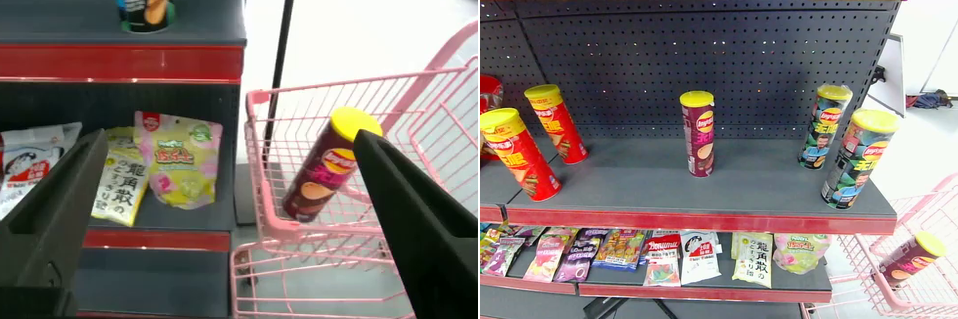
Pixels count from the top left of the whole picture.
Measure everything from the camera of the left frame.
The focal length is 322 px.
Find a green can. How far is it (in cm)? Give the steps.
Pixel: (145, 0)
Edge pixels: (118, 4), (172, 4)
Size in pixels = 172 - 118 = 54 px
Actual size ≈ 5.7 cm
Distance from the camera = focal length · actual size / size in pixels = 322 · 5.7 / 54 = 34.0 cm
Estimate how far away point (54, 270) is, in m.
0.079
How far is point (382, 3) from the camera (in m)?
2.609
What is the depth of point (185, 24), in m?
0.361
